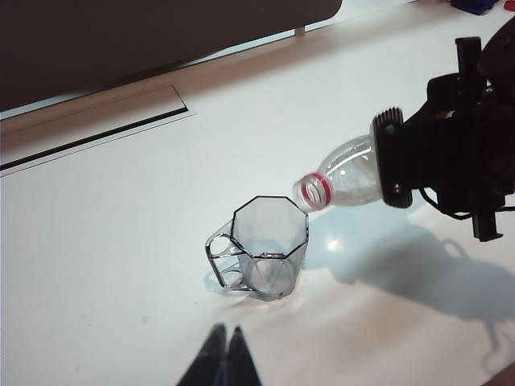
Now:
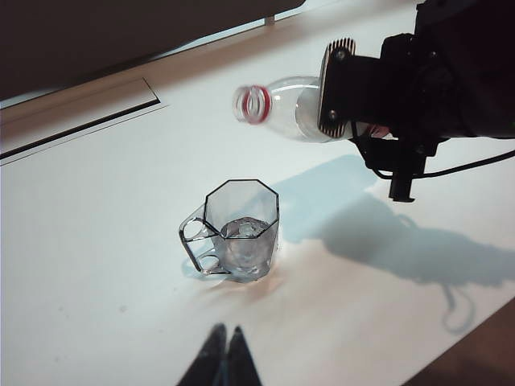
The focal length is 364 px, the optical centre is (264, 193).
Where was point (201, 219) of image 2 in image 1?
[228, 235]
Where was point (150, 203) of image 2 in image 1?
[174, 212]
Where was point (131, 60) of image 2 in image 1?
[161, 67]
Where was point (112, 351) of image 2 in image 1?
[132, 363]
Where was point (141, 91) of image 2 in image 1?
[169, 98]
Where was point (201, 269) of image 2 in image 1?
[224, 285]
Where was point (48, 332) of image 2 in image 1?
[70, 339]
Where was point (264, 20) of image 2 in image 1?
[294, 31]
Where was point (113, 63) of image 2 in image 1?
[143, 70]
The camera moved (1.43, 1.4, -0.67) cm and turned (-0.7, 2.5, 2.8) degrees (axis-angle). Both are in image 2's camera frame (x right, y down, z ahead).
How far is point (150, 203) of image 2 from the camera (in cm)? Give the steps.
In image 1: (174, 212)
Lens distortion: small
Without the rotation = (174, 212) rotated by (0.7, -2.5, -2.8) degrees = (158, 213)
Disparity in y = 213 - 203 = 10 px
Pixels from centre = 213 - 193 = 20 px
Depth = (focal length * move down - pixels from centre * move ahead) / disparity = (364 * 1.4 - 20 * (-0.67)) / 10 = (509.6 - (-13.4)) / 10 = 523 / 10 = 52.3 cm
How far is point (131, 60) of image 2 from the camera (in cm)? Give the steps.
In image 1: (161, 67)
Lens distortion: small
Without the rotation = (161, 67) rotated by (0.7, -2.5, -2.8) degrees = (137, 66)
Disparity in x = 137 - 131 = 6 px, too small to triangulate
Estimated depth: about 74.8 cm
